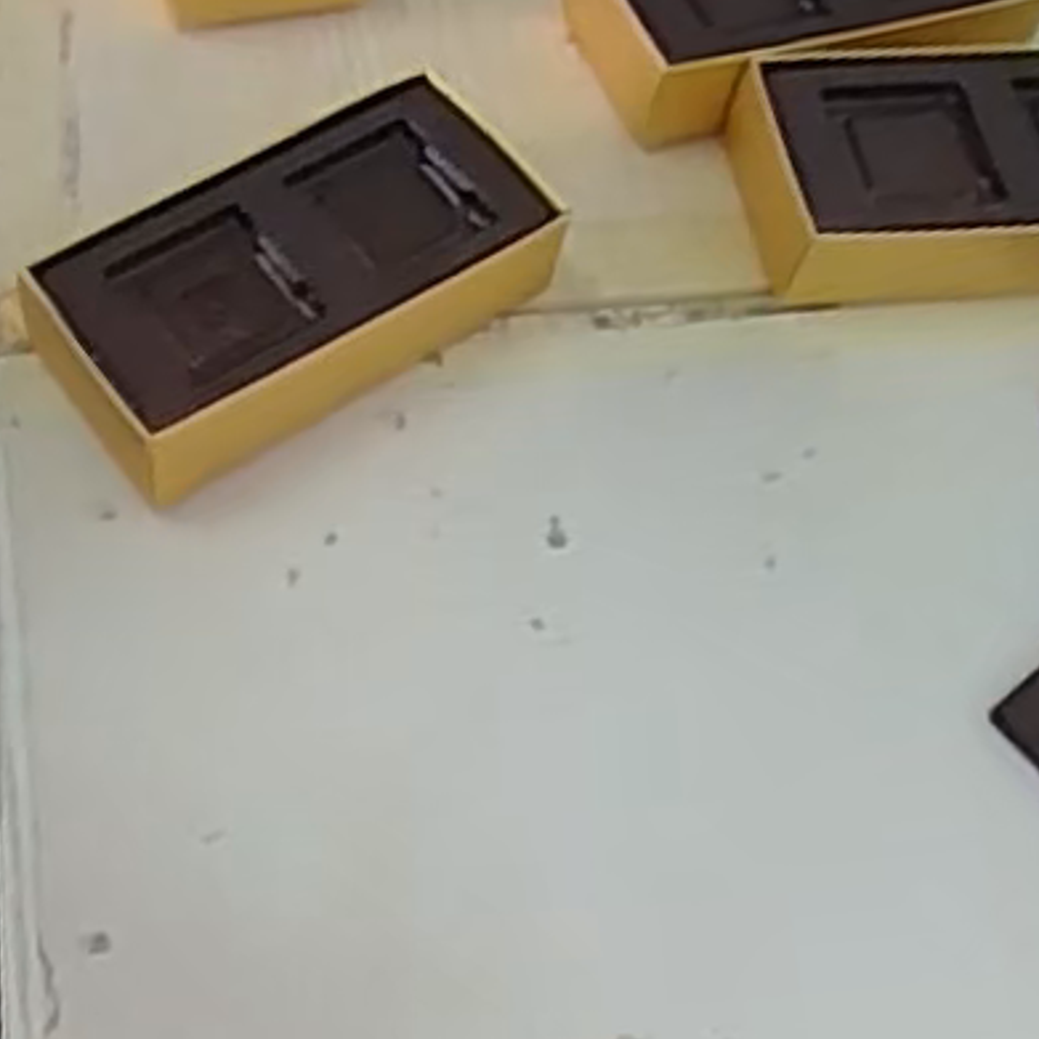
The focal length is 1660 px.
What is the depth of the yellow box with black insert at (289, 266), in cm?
38.0
